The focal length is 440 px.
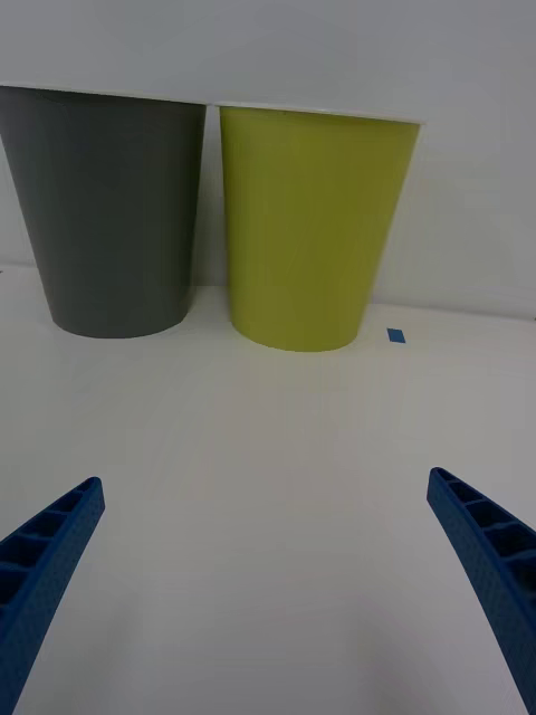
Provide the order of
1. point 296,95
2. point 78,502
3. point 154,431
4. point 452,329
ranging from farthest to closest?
point 452,329 → point 296,95 → point 154,431 → point 78,502

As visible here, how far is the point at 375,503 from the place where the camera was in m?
0.294

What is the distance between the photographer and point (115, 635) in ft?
0.680

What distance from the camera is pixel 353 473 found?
0.319 m

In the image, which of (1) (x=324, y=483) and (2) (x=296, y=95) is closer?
(1) (x=324, y=483)

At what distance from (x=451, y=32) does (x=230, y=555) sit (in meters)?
0.552

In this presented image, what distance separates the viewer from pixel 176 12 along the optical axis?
0.472 metres

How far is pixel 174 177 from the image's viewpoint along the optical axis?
1.335 feet

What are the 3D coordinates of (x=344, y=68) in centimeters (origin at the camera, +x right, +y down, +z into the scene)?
(8.7, -32.4, 48.5)

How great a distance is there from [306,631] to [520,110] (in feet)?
1.867

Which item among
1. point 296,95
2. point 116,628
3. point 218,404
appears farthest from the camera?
point 296,95

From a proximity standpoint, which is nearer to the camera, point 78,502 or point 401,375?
point 78,502

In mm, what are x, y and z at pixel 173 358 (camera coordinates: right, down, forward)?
(-94, 0, 442)

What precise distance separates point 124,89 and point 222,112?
194mm

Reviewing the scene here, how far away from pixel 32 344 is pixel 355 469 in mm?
339

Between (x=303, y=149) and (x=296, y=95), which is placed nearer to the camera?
(x=303, y=149)

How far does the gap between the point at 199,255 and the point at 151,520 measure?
1.398 feet

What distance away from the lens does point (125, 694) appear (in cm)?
18.7

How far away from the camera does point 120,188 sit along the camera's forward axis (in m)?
0.383

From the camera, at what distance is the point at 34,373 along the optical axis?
0.397 m

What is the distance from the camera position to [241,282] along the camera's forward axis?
46.8 cm

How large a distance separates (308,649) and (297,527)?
0.072 meters

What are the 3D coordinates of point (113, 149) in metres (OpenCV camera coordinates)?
(-0.128, -0.174, 0.362)
